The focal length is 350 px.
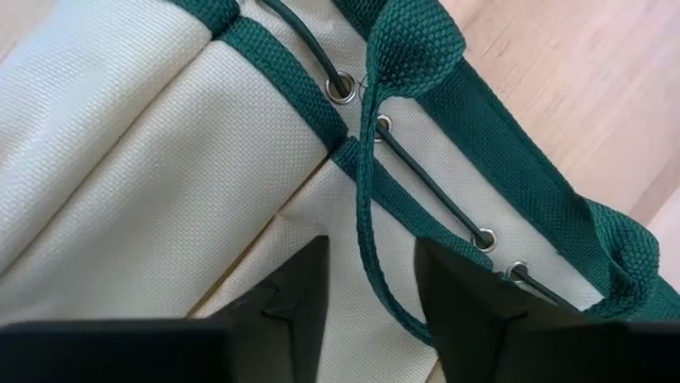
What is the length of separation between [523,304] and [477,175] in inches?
3.44

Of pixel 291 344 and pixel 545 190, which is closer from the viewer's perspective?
pixel 291 344

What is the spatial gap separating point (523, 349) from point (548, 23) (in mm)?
151

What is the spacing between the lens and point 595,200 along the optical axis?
0.163 meters

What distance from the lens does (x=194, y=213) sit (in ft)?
0.361

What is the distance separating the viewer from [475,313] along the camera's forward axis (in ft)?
0.219

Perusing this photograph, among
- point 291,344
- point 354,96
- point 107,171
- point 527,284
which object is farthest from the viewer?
point 527,284

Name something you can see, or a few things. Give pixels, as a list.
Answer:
- green handle strap (370, 250)

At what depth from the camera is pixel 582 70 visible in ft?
0.506

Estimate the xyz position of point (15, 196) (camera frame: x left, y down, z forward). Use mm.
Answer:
(88, 0, 92)

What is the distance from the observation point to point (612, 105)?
159 mm

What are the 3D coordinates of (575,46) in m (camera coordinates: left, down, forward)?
(-0.104, -0.066, 0.152)

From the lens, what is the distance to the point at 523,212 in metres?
0.147

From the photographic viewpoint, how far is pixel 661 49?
16.0cm

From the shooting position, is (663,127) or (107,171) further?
(663,127)

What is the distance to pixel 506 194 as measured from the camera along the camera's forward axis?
0.477 feet

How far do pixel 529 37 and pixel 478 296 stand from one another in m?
0.132

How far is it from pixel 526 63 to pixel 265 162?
121 millimetres
